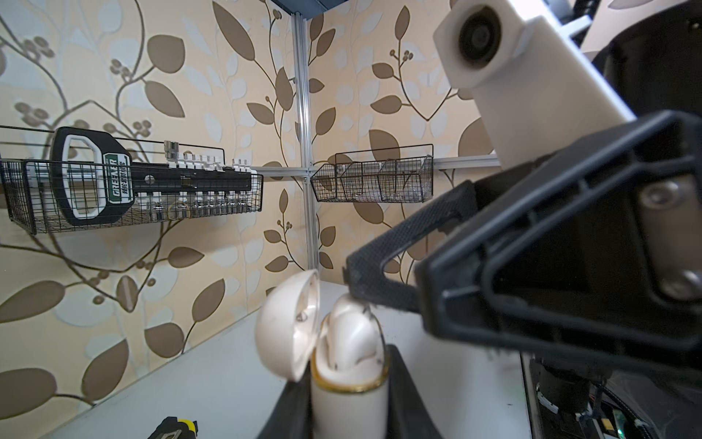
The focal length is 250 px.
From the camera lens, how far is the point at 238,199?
564 mm

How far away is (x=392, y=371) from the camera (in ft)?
0.251

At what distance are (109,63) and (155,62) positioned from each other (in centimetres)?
8.6

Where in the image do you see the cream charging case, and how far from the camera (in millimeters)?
(351, 406), 58 millimeters

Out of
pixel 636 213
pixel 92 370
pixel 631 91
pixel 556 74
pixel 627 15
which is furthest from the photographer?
pixel 627 15

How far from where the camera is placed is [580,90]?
0.092 metres

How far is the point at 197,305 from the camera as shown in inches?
25.57

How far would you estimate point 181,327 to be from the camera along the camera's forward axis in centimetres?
61.8

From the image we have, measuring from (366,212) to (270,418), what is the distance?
85.0 cm

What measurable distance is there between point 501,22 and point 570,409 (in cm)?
53.4

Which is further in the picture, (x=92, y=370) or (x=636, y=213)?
(x=92, y=370)

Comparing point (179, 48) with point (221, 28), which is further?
point (221, 28)

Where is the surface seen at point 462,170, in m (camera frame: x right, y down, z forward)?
(0.329, -0.136, 0.720)

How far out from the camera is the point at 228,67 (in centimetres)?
70.3

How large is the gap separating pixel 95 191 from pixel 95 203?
16 millimetres

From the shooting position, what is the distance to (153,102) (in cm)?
55.1

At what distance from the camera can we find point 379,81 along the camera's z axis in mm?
813

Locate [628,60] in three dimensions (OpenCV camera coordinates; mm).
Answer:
(146, -78, 129)
